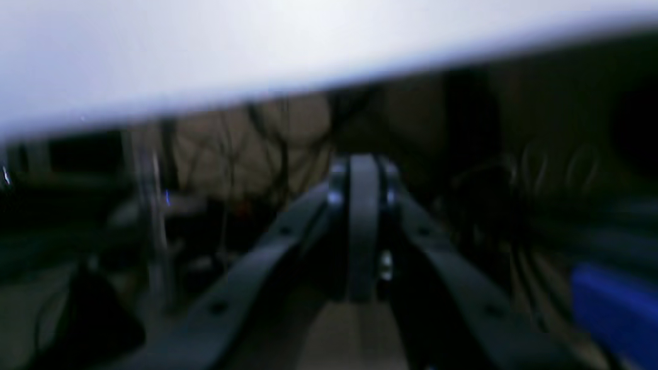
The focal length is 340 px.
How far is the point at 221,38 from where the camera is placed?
163 mm

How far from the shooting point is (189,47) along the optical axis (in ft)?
0.55

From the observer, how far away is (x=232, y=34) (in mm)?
161

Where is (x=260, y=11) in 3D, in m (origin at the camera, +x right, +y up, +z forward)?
(-0.030, 0.077, 0.158)

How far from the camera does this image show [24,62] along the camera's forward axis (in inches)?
7.19

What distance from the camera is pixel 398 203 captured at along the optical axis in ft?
0.32

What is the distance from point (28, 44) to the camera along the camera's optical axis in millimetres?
182

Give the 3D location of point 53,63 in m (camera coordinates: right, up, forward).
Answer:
(-0.135, 0.059, 0.180)

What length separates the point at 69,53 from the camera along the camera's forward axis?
178 millimetres

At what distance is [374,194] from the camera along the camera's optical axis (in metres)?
0.10

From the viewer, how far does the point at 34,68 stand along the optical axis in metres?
0.18

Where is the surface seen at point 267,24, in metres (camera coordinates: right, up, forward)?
(-0.027, 0.071, 0.158)
